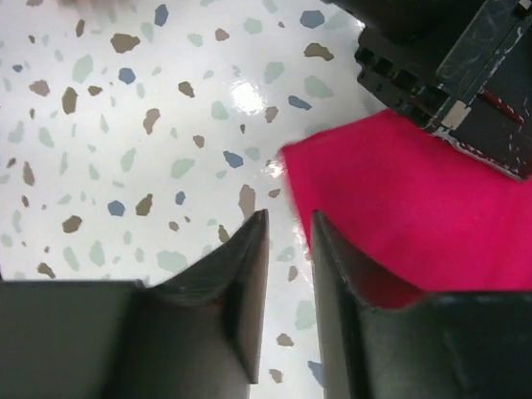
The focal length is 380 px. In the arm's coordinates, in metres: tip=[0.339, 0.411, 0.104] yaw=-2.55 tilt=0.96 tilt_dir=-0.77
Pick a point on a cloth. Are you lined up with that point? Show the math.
Cloth: pixel (433, 214)
Where the gripper would land if lowered vertically: (330, 212)
Offset right in the image ≈ 0.059 m
Offset up in the image ≈ 0.000 m
Image right, in the arm's axes = (cos(yaw), sin(yaw)) = (cos(-2.55), sin(-2.55)) = (-0.830, -0.558)
Image up, in the arm's axes = (-sin(yaw), cos(yaw)) = (0.558, -0.830)
Move = offset right · image right + offset up · image up = 0.059 · (-0.830, -0.558) + 0.000 · (0.558, -0.830) = (-0.049, -0.033) m
New position = tip + move = (0.339, 0.411) + (-0.049, -0.033) = (0.290, 0.378) m
Distance to move = √((-0.049)² + (-0.033)²) = 0.059 m
Lined up (within 0.02 m)? 0.059 ≥ 0.02, so no
